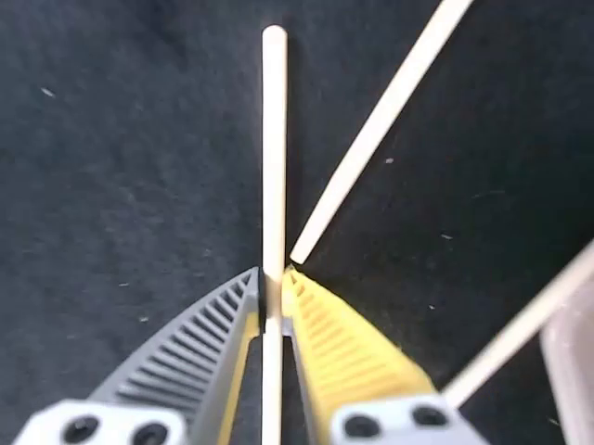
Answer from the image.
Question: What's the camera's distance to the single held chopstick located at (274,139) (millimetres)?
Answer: 118 mm

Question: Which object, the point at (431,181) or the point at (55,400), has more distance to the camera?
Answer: the point at (55,400)

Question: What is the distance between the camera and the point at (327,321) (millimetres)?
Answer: 106 mm

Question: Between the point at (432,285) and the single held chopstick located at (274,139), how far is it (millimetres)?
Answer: 63 mm

